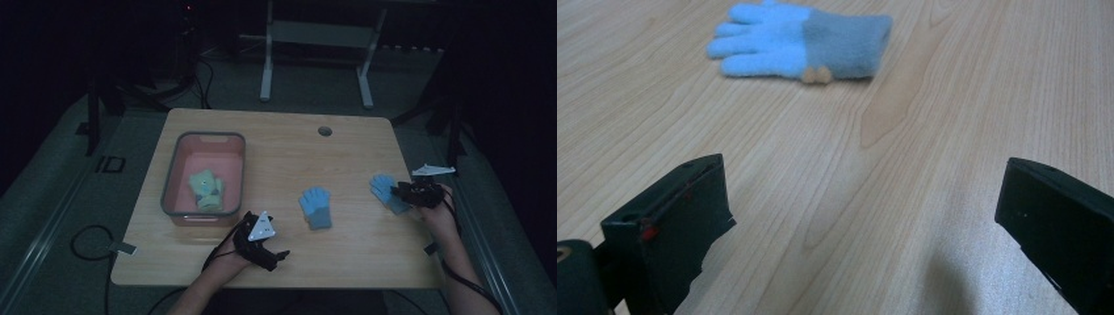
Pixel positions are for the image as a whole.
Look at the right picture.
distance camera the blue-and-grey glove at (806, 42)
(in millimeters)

186mm

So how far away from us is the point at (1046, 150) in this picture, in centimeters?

14.2cm

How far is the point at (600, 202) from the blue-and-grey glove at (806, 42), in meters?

0.145m

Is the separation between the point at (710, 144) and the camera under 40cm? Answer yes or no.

yes

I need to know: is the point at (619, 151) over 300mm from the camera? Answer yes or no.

no

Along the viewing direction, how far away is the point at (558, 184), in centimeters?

14.6cm

